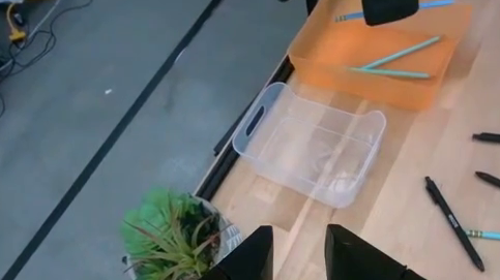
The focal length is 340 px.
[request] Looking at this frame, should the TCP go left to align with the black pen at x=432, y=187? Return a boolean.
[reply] false
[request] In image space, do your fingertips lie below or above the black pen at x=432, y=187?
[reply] below
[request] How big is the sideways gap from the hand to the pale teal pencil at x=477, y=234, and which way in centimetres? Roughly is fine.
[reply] 27 right
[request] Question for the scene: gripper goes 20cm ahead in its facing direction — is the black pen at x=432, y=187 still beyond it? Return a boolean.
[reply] true
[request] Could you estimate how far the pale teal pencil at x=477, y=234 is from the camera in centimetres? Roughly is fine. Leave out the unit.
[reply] 44
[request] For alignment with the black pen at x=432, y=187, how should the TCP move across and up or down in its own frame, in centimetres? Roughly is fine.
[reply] 22 right, then 11 down
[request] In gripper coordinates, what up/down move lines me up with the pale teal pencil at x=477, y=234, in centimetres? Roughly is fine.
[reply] 16 down
